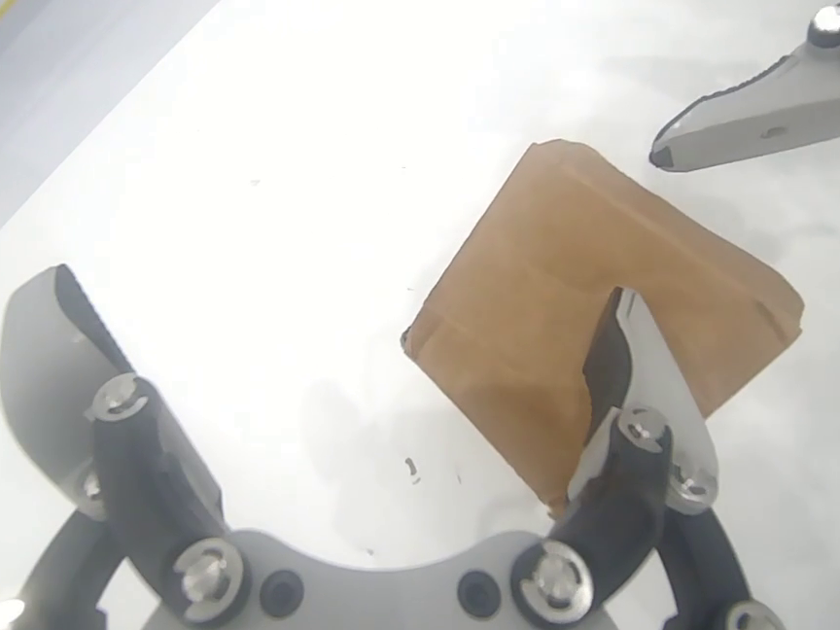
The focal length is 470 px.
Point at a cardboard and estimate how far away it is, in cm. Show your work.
Position in the image: (503, 334)
Edge pixels: (471, 420), (690, 218)
Apparent size = √((690 - 471)² + (420 - 218)²) = 298 px
Real size ≈ 8.0 cm
Distance = focal length · real size / apparent size = 470 · 8.0 / 298 = 12.6 cm
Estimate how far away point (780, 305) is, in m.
0.11
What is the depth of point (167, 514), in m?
0.07
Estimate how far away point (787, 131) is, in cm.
11.4
